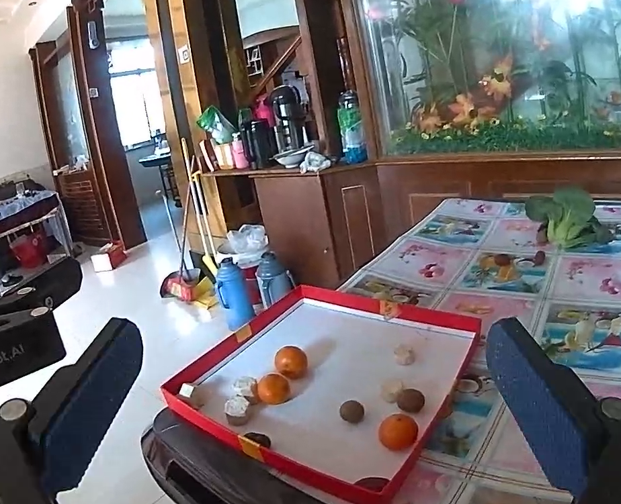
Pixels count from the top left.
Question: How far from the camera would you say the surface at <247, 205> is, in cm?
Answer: Approximately 248.6 centimeters.

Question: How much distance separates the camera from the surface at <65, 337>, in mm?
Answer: That's 2173 millimeters.

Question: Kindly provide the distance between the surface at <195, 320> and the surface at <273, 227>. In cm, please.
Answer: About 70.3 centimeters, straight-line.

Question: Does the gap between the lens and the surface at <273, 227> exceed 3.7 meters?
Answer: No

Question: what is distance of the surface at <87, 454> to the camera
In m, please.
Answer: Roughly 0.081 meters from the viewpoint.

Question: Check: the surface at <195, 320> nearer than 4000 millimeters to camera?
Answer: Yes

